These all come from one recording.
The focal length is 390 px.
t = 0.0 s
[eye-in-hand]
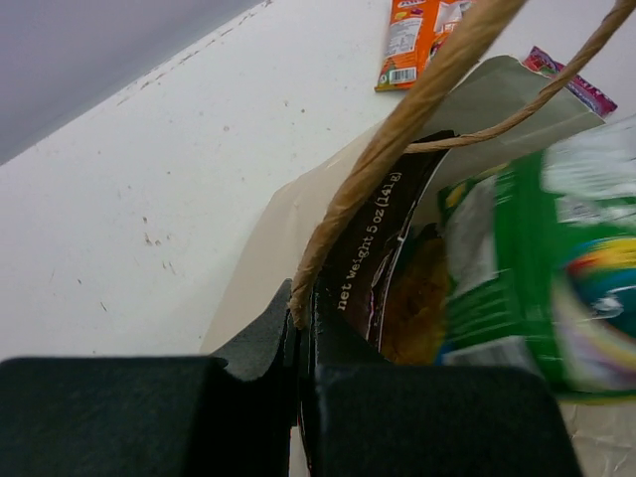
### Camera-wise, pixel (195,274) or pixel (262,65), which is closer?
Pixel (195,274) sits closer.

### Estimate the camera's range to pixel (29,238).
The depth is 491 millimetres.

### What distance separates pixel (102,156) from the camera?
About 526 millimetres from the camera.

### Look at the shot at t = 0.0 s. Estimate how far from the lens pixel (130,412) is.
Close to 32 millimetres.

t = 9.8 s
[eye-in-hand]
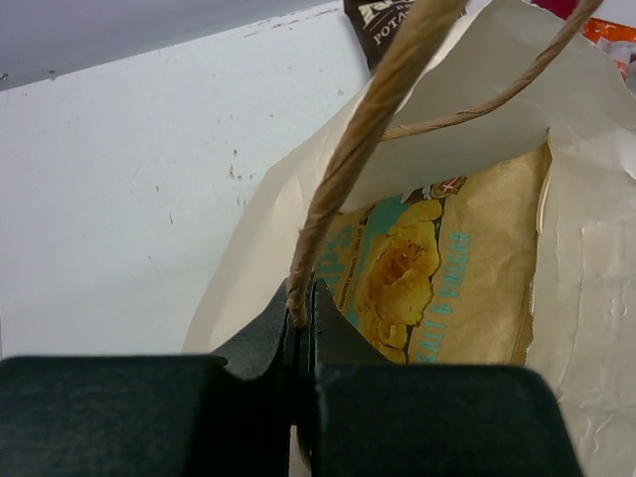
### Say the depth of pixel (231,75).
537 millimetres, roughly.

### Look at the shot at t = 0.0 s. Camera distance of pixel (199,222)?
Depth: 488 millimetres.

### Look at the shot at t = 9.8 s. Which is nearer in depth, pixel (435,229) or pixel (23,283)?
Pixel (435,229).

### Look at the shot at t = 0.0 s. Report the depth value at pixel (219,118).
It's about 538 millimetres away.

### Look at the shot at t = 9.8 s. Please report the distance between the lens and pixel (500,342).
Around 235 millimetres.

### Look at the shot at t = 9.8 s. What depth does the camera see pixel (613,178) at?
Roughly 228 millimetres.

